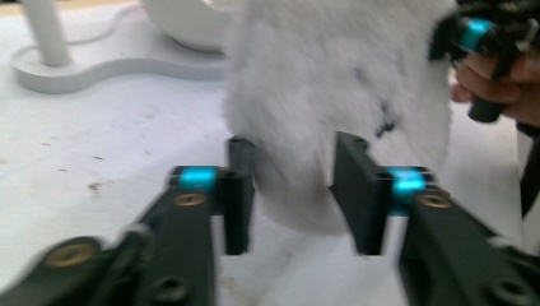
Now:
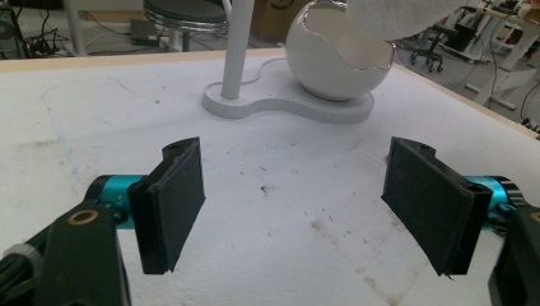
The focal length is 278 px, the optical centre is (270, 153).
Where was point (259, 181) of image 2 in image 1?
[88, 177]
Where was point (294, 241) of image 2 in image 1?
hidden
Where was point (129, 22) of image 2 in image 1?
out of view
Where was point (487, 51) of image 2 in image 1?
out of view
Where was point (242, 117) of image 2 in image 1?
[80, 90]
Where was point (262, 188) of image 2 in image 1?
[93, 185]
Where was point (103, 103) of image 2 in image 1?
out of view
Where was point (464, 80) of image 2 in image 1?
hidden
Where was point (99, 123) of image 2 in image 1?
out of view
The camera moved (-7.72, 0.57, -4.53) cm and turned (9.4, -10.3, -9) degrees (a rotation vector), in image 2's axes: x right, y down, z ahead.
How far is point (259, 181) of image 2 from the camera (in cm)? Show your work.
Match in image 1: (88, 177)
Lens distortion: small
Without the rotation = (88, 177) rotated by (-9.4, 10.3, 9) degrees = (145, 196)
Parallax in x = 145 - 259 = -114 px
Pixels from centre = 145 - 270 = -125 px
Depth = (focal length * move right - pixels from centre * move ahead) / parallax = (278 * (-7.72) - (-125) * (-4.53)) / (-114) = (-2146.16 - 566.25) / (-114) = -2712.41 / (-114) = 23.8 cm
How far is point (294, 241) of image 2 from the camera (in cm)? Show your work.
Match in image 1: hidden, so can't triangulate
Depth ~ 19.7 cm
